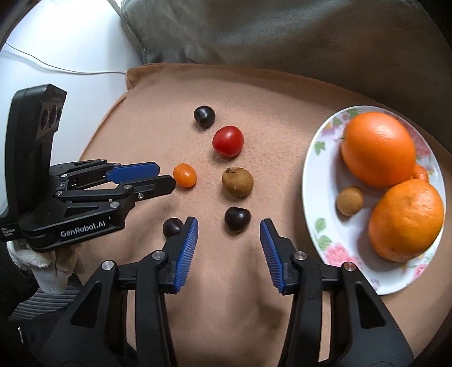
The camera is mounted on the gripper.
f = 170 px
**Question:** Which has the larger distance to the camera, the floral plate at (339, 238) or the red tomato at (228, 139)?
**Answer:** The red tomato.

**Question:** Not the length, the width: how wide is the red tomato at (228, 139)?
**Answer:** Roughly 3.1 centimetres.

